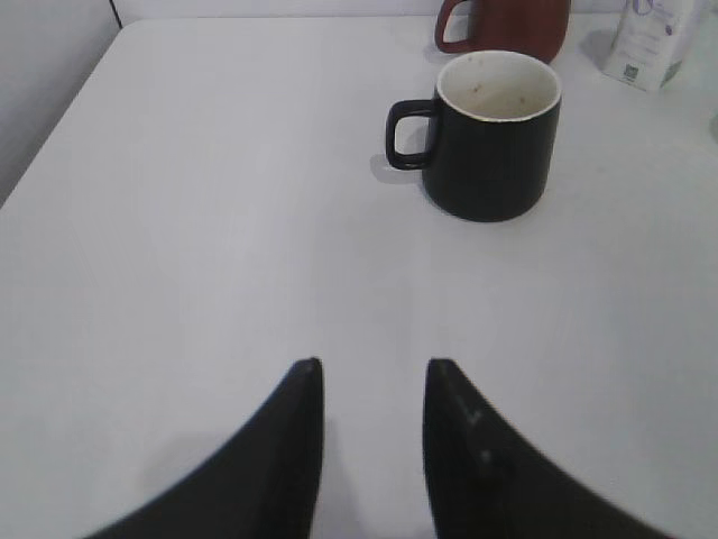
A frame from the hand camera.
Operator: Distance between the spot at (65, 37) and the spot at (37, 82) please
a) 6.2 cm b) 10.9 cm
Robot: a) 6.2 cm
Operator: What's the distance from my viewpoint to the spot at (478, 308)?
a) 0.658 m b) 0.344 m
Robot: b) 0.344 m
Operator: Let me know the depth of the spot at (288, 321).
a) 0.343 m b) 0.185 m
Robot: a) 0.343 m
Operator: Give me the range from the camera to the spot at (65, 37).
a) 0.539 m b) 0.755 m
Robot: a) 0.539 m
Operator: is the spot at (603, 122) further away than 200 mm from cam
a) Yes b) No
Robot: a) Yes
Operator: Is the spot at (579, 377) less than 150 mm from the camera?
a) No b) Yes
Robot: a) No
